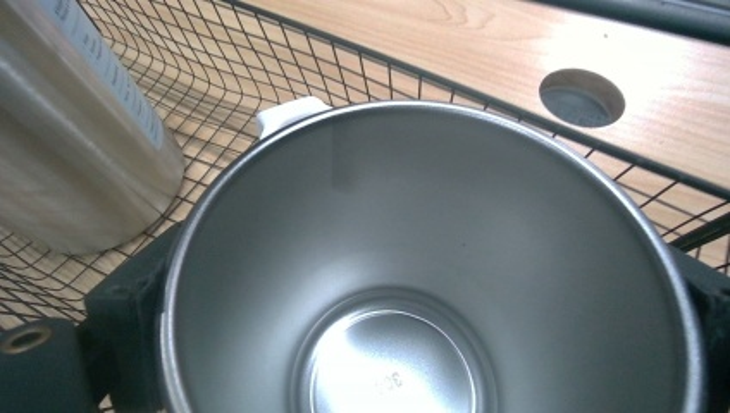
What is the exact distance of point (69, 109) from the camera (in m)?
0.140

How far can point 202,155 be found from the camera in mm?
221

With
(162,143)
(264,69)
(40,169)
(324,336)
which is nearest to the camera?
(324,336)

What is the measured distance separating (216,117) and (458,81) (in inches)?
6.22

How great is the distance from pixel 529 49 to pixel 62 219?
289mm

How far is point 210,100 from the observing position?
0.243 meters

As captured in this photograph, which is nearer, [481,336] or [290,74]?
[481,336]

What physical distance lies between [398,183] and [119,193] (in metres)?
0.147

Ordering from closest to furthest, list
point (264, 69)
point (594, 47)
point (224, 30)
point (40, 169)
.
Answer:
point (40, 169) < point (264, 69) < point (594, 47) < point (224, 30)

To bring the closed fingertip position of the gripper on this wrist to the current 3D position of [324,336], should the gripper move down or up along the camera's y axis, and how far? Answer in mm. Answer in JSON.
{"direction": "down", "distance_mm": 33}

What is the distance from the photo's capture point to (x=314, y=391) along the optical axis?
0.347ft

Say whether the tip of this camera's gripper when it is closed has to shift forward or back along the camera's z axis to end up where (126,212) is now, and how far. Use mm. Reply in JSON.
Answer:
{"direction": "forward", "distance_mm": 69}

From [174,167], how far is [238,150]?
3.7 centimetres

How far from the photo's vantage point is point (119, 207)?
0.178 metres

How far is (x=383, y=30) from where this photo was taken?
274 mm

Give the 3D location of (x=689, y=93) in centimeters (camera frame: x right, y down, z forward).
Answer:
(20.2, -7.0, 23.0)

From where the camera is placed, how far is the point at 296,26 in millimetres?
154

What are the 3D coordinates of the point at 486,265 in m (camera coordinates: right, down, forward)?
(0.032, 0.016, 0.098)

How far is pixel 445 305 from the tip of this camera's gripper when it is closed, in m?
0.028

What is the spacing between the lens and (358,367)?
0.110 m

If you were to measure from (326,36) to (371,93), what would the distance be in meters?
0.088

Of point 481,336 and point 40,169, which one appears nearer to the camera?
point 481,336

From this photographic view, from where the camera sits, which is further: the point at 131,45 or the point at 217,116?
the point at 131,45

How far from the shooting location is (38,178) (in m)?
0.147

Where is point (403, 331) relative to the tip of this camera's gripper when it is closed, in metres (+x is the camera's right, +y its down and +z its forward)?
(0.003, 0.032, 0.004)

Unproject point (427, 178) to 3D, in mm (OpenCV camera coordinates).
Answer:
(16, -7, 92)

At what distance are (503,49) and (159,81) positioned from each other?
23.8 cm
